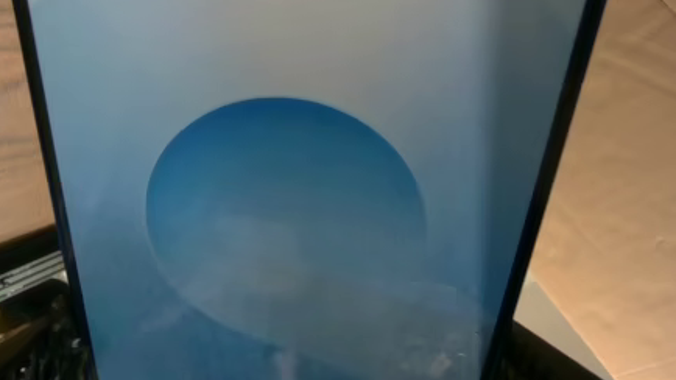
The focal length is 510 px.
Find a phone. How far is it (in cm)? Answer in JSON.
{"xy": [307, 45], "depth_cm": 6.5}
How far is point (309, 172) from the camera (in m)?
0.072
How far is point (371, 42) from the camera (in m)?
0.064
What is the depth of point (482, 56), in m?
0.064
